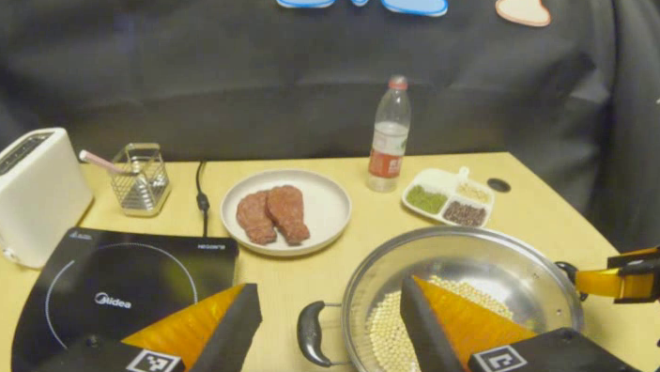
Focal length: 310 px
How far away does pixel [291, 225] sit from the point where this was shot (cm)? Answer: The estimated depth of pixel [291, 225] from the camera is 42.9cm.
Where along the depth axis is pixel [506, 69], counting from the camera (cm)? Answer: Measured from the camera, pixel [506, 69] is 53.8cm away.
Which one is more distant from the lens: the black induction cooktop located at [117, 287] or pixel [362, 168]? Answer: Of the black induction cooktop located at [117, 287] and pixel [362, 168], the one sitting further away is pixel [362, 168].
